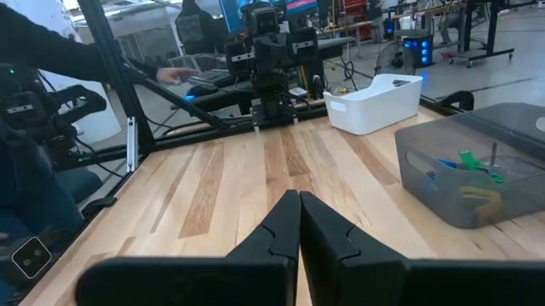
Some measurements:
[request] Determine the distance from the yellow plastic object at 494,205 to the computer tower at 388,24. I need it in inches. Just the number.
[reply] 204.7
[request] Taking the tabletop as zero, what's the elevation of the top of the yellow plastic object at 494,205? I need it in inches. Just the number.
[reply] 2.3
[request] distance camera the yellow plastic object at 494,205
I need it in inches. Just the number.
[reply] 11.6
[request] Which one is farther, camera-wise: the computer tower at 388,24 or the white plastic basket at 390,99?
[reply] computer tower
